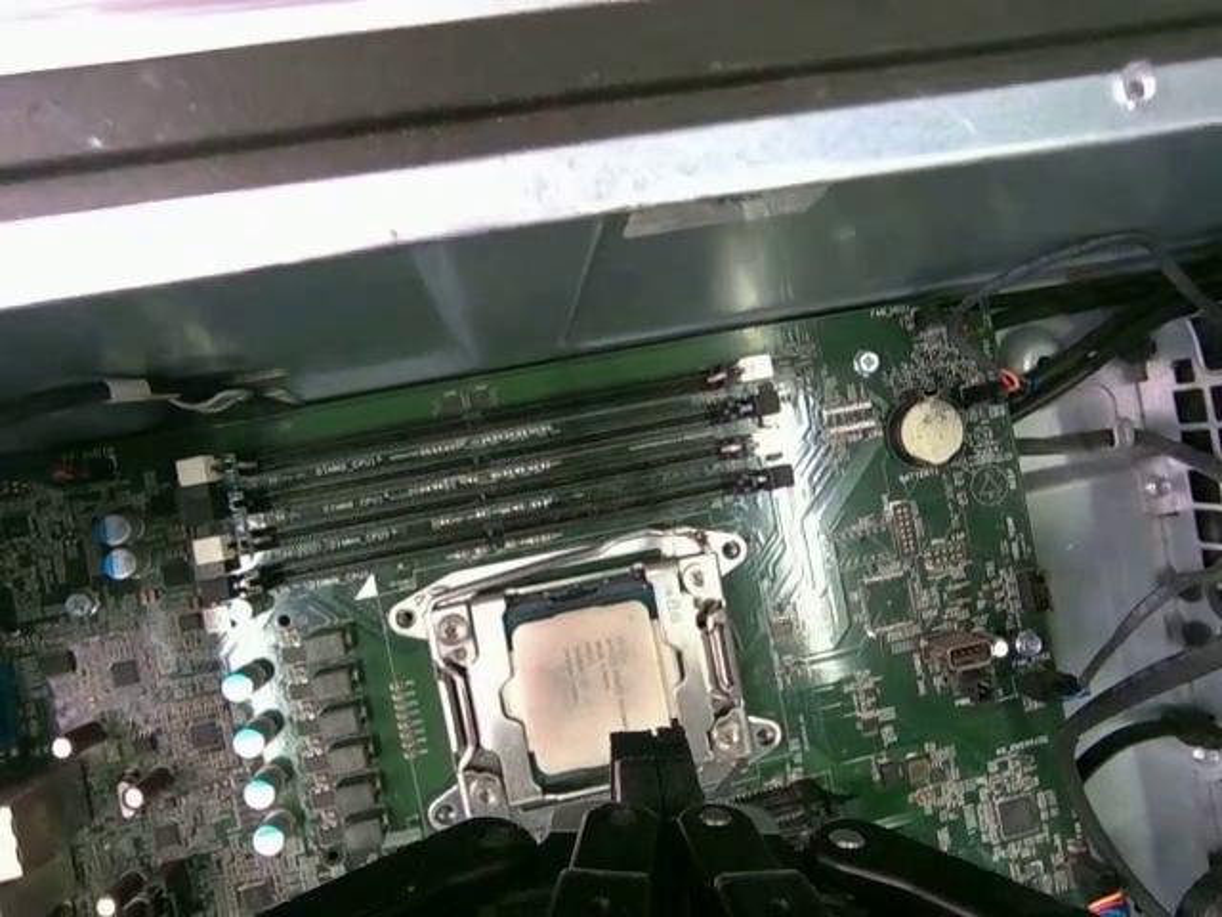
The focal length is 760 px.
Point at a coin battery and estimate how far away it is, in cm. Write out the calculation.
Pixel: (925, 428)
Edges: (884, 428), (965, 428)
Size in pixels = 965 - 884 = 81 px
Actual size ≈ 2.4 cm
Depth = focal length * actual size / size in pixels = 760 * 2.4 / 81 = 22.5 cm
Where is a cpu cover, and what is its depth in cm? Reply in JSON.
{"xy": [722, 658], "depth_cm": 21.5}
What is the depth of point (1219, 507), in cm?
23.9
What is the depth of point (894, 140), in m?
0.071
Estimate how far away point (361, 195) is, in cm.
6.5
